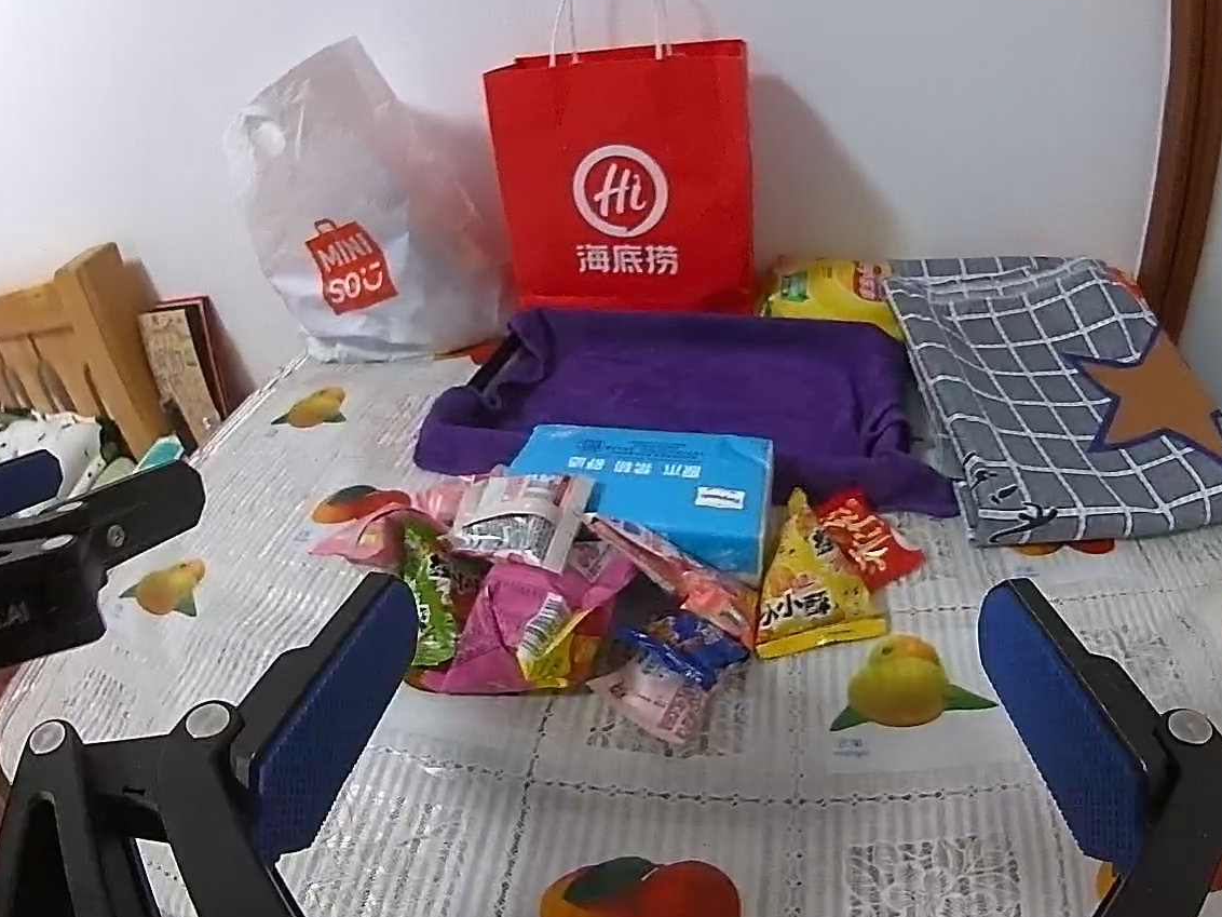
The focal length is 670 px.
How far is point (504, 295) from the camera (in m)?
0.658
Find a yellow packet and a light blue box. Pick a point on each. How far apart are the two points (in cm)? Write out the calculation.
Yellow packet: at (814, 597), depth ~ 33.2 cm
Light blue box: at (700, 490), depth ~ 36.3 cm
Difference in the image plane ~ 8.0 cm
Depth difference = 36.3 - 33.2 = 3.1 cm
Straight-line distance = sqrt(difference in the image plane**2 + depth difference**2) = sqrt(8.0**2 + 3.1**2) = 8.6 cm
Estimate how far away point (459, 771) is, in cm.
26.9
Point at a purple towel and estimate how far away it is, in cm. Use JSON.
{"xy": [814, 388], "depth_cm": 54.6}
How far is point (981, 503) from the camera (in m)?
0.372
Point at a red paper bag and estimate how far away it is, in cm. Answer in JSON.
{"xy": [622, 153], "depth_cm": 54.2}
